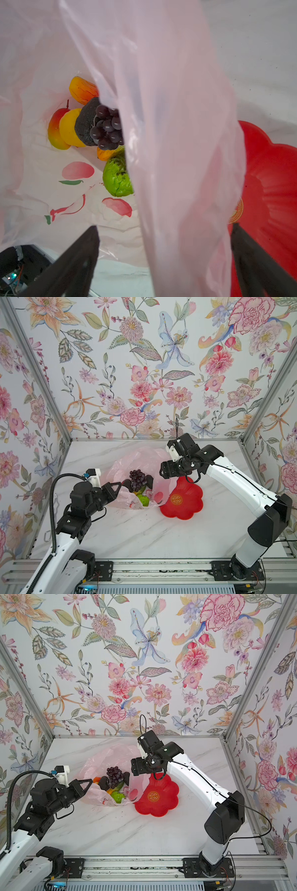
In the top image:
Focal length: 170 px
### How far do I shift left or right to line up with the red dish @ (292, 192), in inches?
right 7.3 in

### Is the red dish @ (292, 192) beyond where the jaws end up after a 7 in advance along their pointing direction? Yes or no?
no

